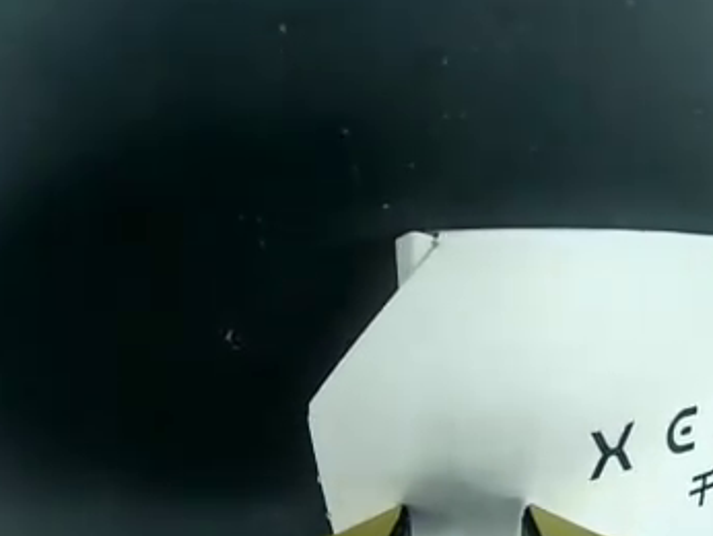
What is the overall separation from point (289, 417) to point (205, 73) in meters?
0.120

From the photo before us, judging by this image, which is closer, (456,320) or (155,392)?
(456,320)

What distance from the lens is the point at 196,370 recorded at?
0.442ft

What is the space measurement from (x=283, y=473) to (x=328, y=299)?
61 millimetres

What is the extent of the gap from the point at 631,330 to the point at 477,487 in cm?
6.0

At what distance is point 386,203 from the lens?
0.444ft

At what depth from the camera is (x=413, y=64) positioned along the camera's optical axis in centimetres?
13.5

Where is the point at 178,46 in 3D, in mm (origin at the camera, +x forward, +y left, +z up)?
(133, 68, 81)

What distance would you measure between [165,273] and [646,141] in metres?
0.178

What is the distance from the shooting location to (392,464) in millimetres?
102

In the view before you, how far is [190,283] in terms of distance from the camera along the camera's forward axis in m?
0.134

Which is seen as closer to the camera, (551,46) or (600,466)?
(600,466)

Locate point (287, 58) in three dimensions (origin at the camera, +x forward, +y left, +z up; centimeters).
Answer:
(13.4, 2.7, 7.1)

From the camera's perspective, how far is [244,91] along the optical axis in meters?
0.134

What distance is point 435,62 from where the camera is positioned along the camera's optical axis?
0.443 ft

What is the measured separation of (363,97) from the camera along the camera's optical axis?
135 mm

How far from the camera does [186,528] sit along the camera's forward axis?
135mm

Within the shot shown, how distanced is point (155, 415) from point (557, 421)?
0.130 meters

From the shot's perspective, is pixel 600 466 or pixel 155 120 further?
pixel 155 120

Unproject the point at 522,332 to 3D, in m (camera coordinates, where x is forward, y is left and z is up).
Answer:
(0.098, -0.040, -0.015)

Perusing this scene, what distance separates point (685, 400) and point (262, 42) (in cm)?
18.0
